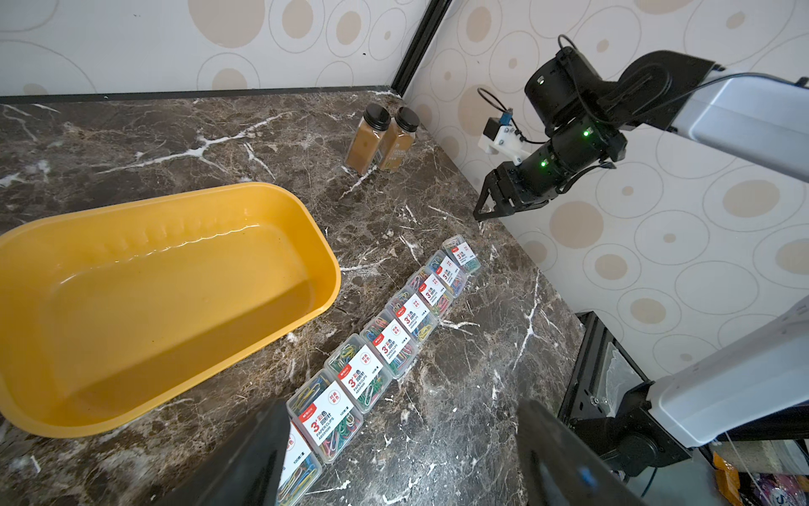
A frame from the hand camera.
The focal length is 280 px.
Question: The brown jar at column 375, row 122 - up or down from the tool axis in the wrist image? Format: JSON
Answer: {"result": "up"}

Question: In this image, is the shallow yellow plastic tub at column 147, row 290 less than 50 centimetres from the tips of the fingers? Format: JSON
Answer: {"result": true}

Question: Along the line the hand is pointing, how far ahead of the fingertips does the brown jar at column 375, row 122 lie? (in centimeters) No need to be exact. Format: JSON
Answer: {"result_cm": 41}

Question: how far sideways is the brown jar at column 375, row 122 from the tool tip
(in centimeters) No need to be exact. Format: JSON Use signs: + is left.
Answer: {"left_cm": 4}

